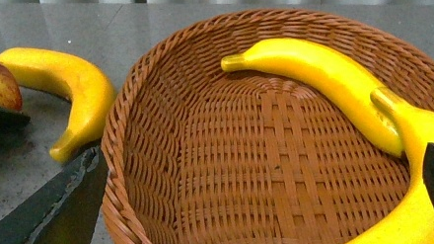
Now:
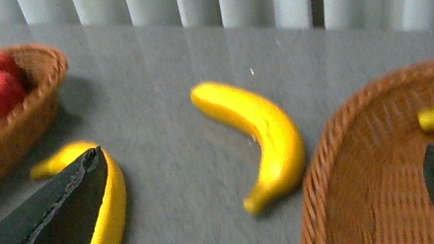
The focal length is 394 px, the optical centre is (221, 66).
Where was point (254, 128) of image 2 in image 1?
[66, 85]
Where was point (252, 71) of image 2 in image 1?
[69, 41]
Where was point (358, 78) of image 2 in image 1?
hidden
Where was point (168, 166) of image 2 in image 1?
out of view
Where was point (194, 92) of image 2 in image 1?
out of view
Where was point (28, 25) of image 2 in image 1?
out of view
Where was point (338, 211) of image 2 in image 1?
[141, 136]
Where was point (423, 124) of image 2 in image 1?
[223, 66]
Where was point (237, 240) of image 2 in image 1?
hidden
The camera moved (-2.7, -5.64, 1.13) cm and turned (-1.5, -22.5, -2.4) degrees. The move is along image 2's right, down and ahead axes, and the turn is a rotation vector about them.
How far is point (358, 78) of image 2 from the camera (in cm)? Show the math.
Match in image 1: hidden, so can't triangulate
Depth ≈ 46.4 cm
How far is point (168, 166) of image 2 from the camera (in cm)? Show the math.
Match in image 1: out of view, so can't triangulate
Depth ≈ 39.3 cm
